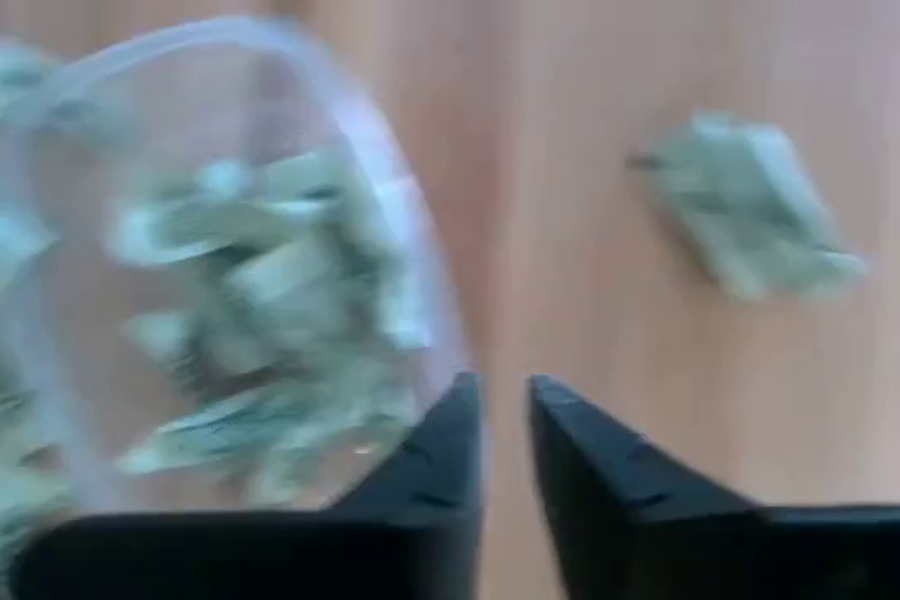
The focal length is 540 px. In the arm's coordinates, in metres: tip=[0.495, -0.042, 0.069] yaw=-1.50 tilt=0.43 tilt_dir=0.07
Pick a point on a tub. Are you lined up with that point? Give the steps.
Tub: pixel (170, 219)
Spot straight below the gripper: (488, 373)
Error right in the image ≈ -0.090 m
Error up in the image ≈ 0.044 m
Image right, in the arm's axes = (cos(yaw), sin(yaw)) = (cos(-1.50), sin(-1.50)) = (0.071, -0.997)
Image up, in the arm's axes = (-sin(yaw), cos(yaw)) = (0.997, 0.071)
Move = error right · image right + error up · image up = -0.090 · (0.071, -0.997) + 0.044 · (0.997, 0.071) = (0.037, 0.093) m
New position = tip + move = (0.495, -0.042) + (0.037, 0.093) = (0.532, 0.051) m
Distance to move = √(0.037² + 0.093²) = 0.100 m
Lined up (within 0.02 m)? 0.100 ≥ 0.02, so no
